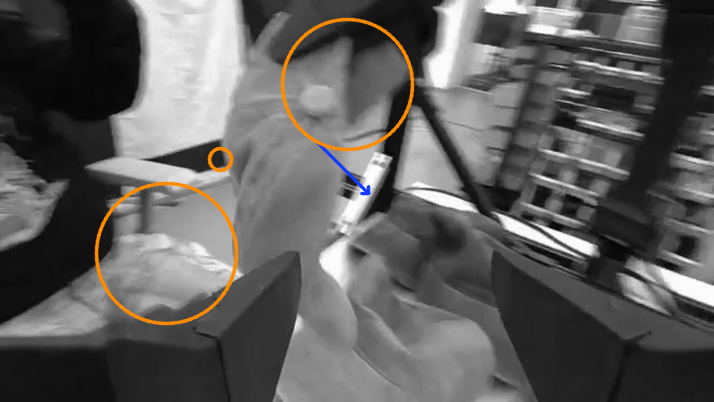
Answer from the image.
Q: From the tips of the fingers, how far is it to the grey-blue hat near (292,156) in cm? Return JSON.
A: {"answer_cm": 6.9}
